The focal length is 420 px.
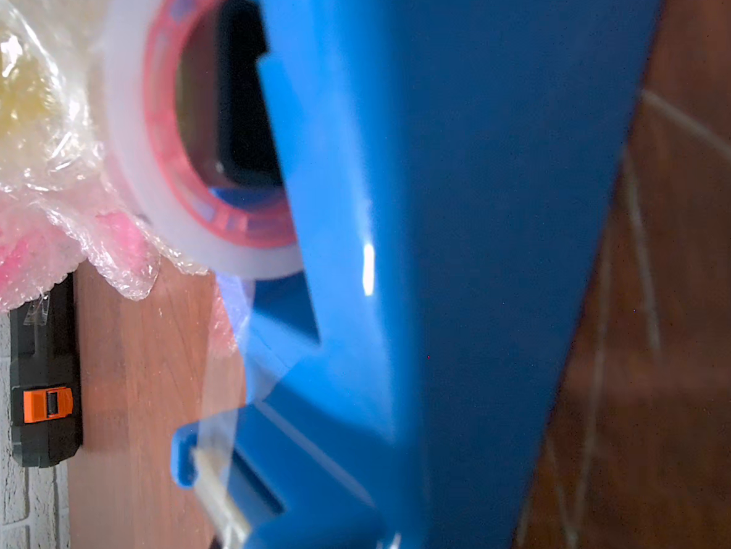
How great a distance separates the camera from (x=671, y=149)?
5.9cm

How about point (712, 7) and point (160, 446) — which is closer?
point (712, 7)

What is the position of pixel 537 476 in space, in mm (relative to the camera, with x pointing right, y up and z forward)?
(26, -29, 70)

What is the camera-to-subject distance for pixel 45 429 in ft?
1.422

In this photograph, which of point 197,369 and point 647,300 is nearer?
point 647,300

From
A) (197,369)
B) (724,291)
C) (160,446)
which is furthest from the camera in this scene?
(160,446)

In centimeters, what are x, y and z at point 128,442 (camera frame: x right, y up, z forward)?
(-17.8, -11.8, 27.6)

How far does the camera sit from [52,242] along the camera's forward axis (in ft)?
0.628

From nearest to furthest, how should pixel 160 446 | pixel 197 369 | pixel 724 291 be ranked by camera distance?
pixel 724 291, pixel 197 369, pixel 160 446

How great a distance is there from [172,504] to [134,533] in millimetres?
111

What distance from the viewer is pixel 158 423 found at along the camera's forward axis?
22.1cm

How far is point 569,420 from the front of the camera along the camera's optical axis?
6.7 centimetres

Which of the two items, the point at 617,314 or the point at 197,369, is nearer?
the point at 617,314

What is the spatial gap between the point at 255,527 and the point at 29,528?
2.934 ft

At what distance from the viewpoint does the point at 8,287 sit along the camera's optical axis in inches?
7.10

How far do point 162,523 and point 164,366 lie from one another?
0.093 m

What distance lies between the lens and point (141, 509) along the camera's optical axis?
25.4cm

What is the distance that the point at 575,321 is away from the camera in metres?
0.065

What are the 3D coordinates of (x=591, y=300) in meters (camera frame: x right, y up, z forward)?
(0.030, -0.004, 0.065)

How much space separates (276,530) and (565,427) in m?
0.044

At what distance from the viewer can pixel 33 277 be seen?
0.630ft

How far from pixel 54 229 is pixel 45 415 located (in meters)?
0.387
